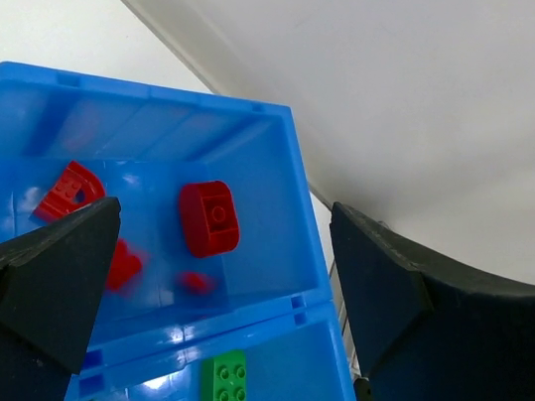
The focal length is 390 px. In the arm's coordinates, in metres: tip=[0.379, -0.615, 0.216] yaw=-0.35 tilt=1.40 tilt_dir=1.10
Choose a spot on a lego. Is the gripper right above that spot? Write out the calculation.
Lego: at (205, 202)
Spot straight below the gripper: (78, 281)
Gap right in the image ≈ 0.081 m
Gap up in the image ≈ 0.069 m
Image right, in the arm's axes = (cos(yaw), sin(yaw)) = (cos(-0.35), sin(-0.35)) = (0.939, -0.343)
Image up, in the arm's axes = (-sin(yaw), cos(yaw)) = (0.343, 0.939)
Move = gap right × image right + gap up × image up = 0.081 × (0.939, -0.343) + 0.069 × (0.343, 0.939) = (0.100, 0.037) m
New position = tip + move = (0.379, -0.615) + (0.100, 0.037) = (0.479, -0.578) m
Distance to move = √(0.100² + 0.037²) = 0.107 m
Lined up (within 0.02 m)? 0.107 ≥ 0.02, so no
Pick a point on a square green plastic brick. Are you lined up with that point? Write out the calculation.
Square green plastic brick: at (223, 373)
Spot straight below the gripper: (78, 281)
Gap right in the image ≈ 0.120 m
Gap up in the image ≈ -0.058 m
Image right, in the arm's axes = (cos(yaw), sin(yaw)) = (cos(-0.35), sin(-0.35)) = (0.939, -0.343)
Image up, in the arm's axes = (-sin(yaw), cos(yaw)) = (0.343, 0.939)
Move = gap right × image right + gap up × image up = 0.120 × (0.939, -0.343) + (-0.058) × (0.343, 0.939) = (0.093, -0.096) m
New position = tip + move = (0.379, -0.615) + (0.093, -0.096) = (0.472, -0.711) m
Distance to move = √(0.093² + (-0.096)²) = 0.134 m
Lined up (within 0.02 m)? 0.134 ≥ 0.02, so no
